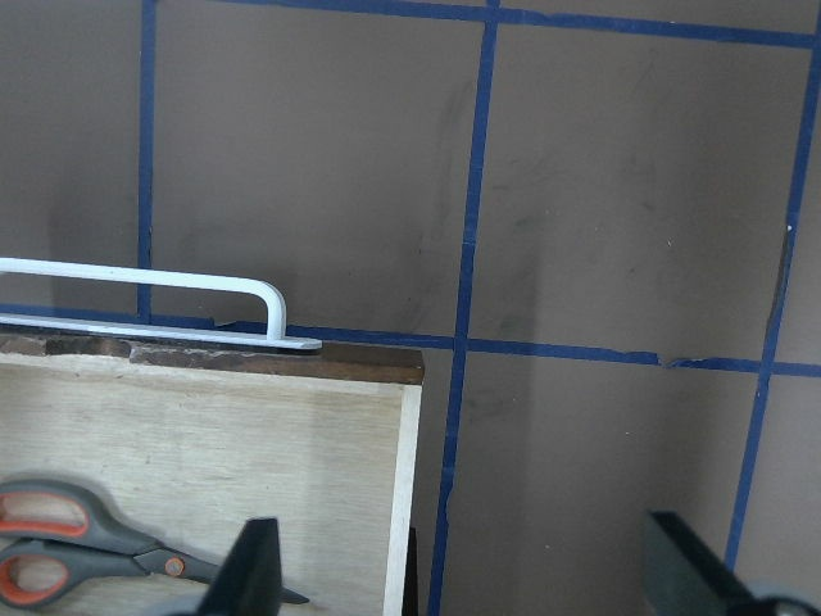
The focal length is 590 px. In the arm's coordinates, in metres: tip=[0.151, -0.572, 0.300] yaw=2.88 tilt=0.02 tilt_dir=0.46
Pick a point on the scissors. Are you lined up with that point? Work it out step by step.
Scissors: pixel (78, 539)
Going straight down, the gripper lands at: (435, 342)
Gap right in the image ≈ -0.210 m
Gap up in the image ≈ -0.092 m
Image right, in the arm's axes = (cos(yaw), sin(yaw)) = (cos(2.88), sin(2.88)) = (-0.966, 0.259)
Image up, in the arm's axes = (-sin(yaw), cos(yaw)) = (-0.259, -0.966)
Move = gap right · image right + gap up · image up = -0.210 · (-0.966, 0.259) + (-0.092) · (-0.259, -0.966) = (0.227, 0.034) m
New position = tip + move = (0.151, -0.572) + (0.227, 0.034) = (0.378, -0.538) m
Length of the move = √(0.227² + 0.034²) = 0.230 m
Lined up (within 0.02 m)? 0.230 ≥ 0.02, so no
